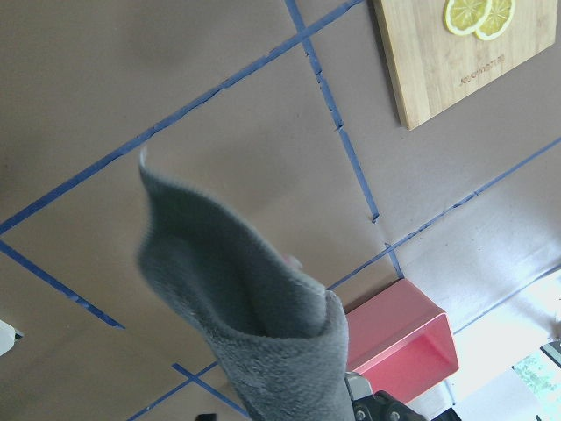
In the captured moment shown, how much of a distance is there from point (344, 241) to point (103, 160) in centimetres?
37.0

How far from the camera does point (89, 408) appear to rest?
2.078 feet

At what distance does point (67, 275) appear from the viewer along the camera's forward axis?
0.49m

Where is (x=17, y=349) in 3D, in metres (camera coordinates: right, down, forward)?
(-0.340, 0.176, 0.522)

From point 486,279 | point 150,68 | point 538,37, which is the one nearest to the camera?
point 150,68

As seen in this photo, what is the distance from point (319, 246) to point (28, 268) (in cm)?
38.4

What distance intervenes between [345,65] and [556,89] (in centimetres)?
38.1

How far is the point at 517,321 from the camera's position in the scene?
1050 mm

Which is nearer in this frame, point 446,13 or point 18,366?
point 446,13

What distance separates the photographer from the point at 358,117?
0.52m

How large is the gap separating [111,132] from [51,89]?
0.07 m

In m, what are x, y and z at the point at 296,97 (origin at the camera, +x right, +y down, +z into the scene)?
(0.018, -0.134, 0.474)

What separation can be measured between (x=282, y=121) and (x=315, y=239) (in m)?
0.20

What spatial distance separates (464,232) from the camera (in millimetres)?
746

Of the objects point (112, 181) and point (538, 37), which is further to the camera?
point (538, 37)

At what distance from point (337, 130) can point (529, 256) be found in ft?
2.06

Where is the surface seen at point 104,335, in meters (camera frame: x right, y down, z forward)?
(-0.244, 0.170, 0.564)

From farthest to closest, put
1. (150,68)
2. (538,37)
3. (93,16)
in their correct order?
(538,37) → (150,68) → (93,16)

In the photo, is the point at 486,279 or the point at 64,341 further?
the point at 486,279

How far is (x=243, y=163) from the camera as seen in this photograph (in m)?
0.50

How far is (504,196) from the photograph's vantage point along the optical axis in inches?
28.79

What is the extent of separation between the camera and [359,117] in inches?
20.56

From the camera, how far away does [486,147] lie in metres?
0.64
